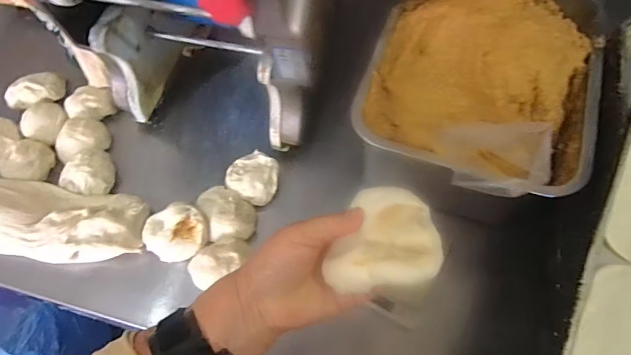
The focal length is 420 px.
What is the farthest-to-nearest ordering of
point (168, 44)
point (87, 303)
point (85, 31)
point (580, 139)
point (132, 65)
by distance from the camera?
point (87, 303) → point (168, 44) → point (132, 65) → point (85, 31) → point (580, 139)

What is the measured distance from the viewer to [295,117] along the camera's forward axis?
56.8cm

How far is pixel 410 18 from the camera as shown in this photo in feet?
1.817

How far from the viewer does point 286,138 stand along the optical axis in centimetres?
59.1

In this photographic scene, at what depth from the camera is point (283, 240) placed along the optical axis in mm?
311

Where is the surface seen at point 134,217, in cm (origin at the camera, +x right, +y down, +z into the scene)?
(-24.0, 5.3, 55.9)

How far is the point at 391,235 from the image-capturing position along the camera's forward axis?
30.0 centimetres

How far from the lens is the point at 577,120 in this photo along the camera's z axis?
486 millimetres

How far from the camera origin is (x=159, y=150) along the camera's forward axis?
0.662 m

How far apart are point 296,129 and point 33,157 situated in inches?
14.90

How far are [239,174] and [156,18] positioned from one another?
10.27 inches

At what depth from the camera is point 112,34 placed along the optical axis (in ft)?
1.728

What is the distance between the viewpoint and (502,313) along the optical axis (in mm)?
561

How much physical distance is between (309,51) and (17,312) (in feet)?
3.032

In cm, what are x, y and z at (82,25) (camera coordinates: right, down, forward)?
(-27.8, -18.1, 50.4)

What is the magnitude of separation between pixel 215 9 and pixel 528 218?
17.73 inches

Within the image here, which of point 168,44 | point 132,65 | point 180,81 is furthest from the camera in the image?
point 180,81

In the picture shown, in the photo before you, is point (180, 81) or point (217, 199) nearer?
point (217, 199)

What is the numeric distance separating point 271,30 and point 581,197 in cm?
40.2

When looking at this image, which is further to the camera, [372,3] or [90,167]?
[372,3]

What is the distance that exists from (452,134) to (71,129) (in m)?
0.530

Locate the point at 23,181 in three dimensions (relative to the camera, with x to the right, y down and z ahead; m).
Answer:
(-0.397, 0.006, 0.574)

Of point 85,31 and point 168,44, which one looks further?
point 168,44
